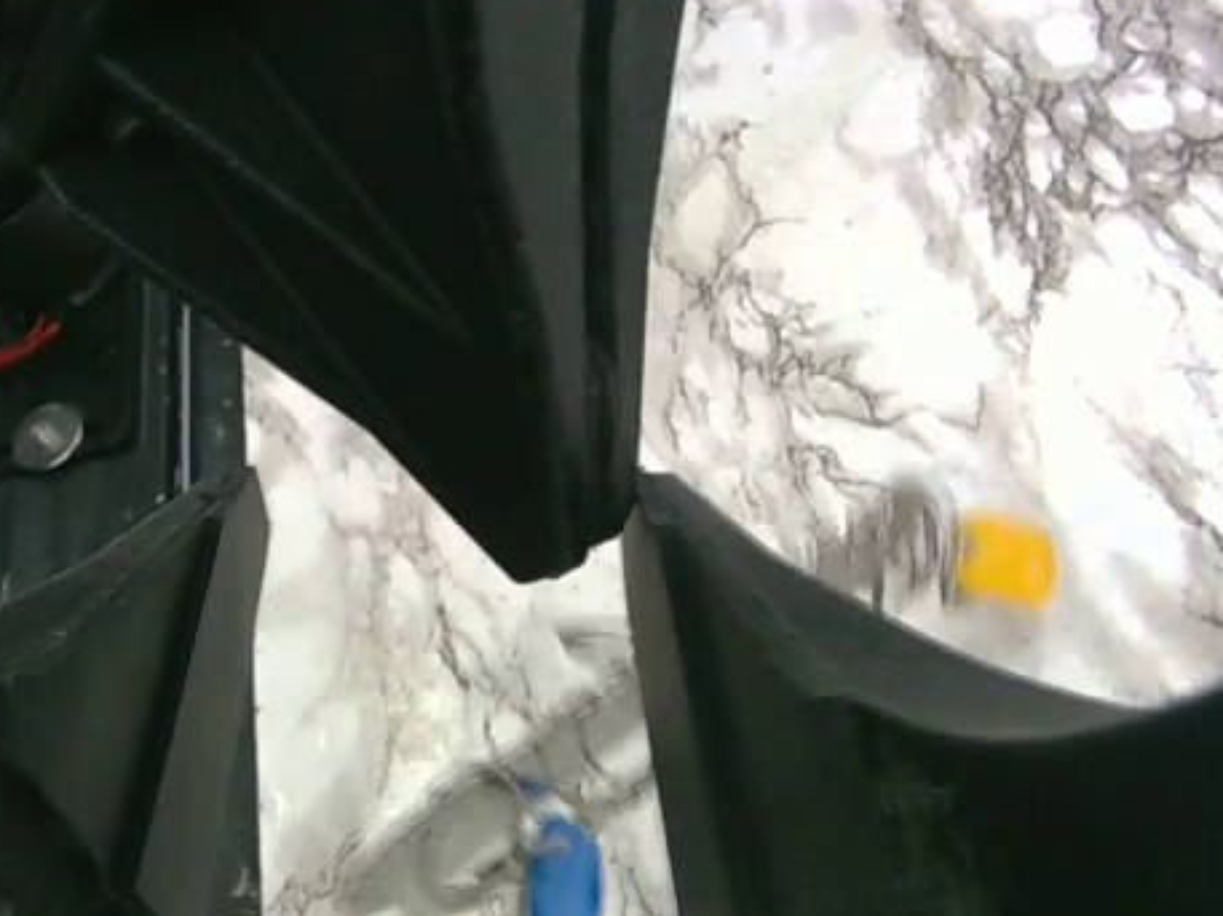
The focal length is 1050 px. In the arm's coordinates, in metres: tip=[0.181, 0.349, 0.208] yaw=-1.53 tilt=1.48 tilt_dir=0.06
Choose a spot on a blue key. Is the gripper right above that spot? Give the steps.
Blue key: pixel (566, 869)
Going straight down, the gripper lands at: (440, 498)
Error right in the picture ≈ -0.010 m, after correcting for the viewing angle (in raw pixels, the point is right of the landing spot)
Error up in the picture ≈ -0.018 m
Picture right, in the arm's axes = (cos(yaw), sin(yaw)) = (cos(-1.53), sin(-1.53)) = (0.041, -0.999)
Picture up, in the arm's axes = (-sin(yaw), cos(yaw)) = (0.999, 0.041)
Move = error right × picture right + error up × picture up = -0.010 × (0.041, -0.999) + (-0.018) × (0.999, 0.041) = (-0.018, 0.009) m
New position = tip + move = (0.181, 0.349) + (-0.018, 0.009) = (0.163, 0.358) m
Distance to move = √((-0.018)² + 0.009²) = 0.02012 m
Lined up (within 0.02 m)? 0.02012 ≥ 0.02, so no
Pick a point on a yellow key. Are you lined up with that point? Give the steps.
Yellow key: pixel (1004, 566)
Going straight down, the gripper lands at: (440, 498)
Error right in the picture ≈ 0.128 m
Error up in the picture ≈ 0.059 m, after correcting for the viewing angle (in raw pixels, the point is below the landing spot)
Picture right, in the arm's axes = (cos(yaw), sin(yaw)) = (cos(-1.53), sin(-1.53)) = (0.041, -0.999)
Picture up, in the arm's axes = (-sin(yaw), cos(yaw)) = (0.999, 0.041)
Move = error right × picture right + error up × picture up = 0.128 × (0.041, -0.999) + 0.059 × (0.999, 0.041) = (0.064, -0.125) m
New position = tip + move = (0.181, 0.349) + (0.064, -0.125) = (0.245, 0.224) m
Distance to move = √(0.064² + (-0.125)²) = 0.140 m
Lined up (within 0.02 m)? 0.140 ≥ 0.02, so no
